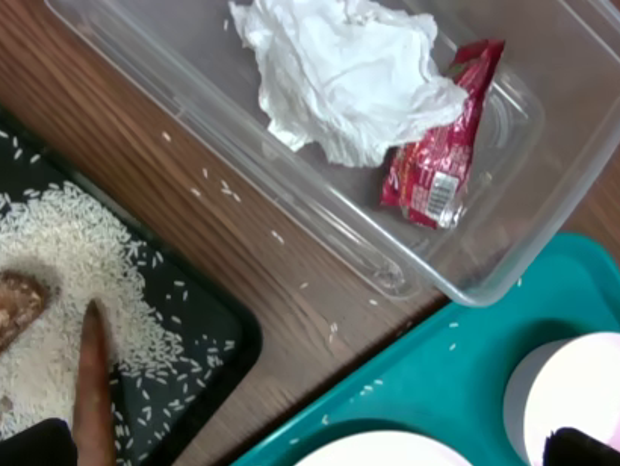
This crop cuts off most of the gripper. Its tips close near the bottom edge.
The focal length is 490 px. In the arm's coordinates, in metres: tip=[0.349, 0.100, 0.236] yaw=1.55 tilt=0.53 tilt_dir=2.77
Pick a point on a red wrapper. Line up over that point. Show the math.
Red wrapper: pixel (425, 180)
Spot straight below the gripper: (238, 336)
Offset right in the image ≈ 0.123 m
Offset up in the image ≈ 0.108 m
Image right, in the arm's axes = (cos(yaw), sin(yaw)) = (cos(1.55), sin(1.55)) = (0.021, 1.000)
Image up, in the arm's axes = (-sin(yaw), cos(yaw)) = (-1.000, 0.021)
Move = offset right × image right + offset up × image up = 0.123 × (0.021, 1.000) + 0.108 × (-1.000, 0.021) = (-0.105, 0.125) m
Goal = tip + move = (0.349, 0.100) + (-0.105, 0.125) = (0.244, 0.225) m
Distance to move = √((-0.105)² + 0.125²) = 0.163 m
Lined up before the move (within 0.02 m)? 0.163 ≥ 0.02, so no
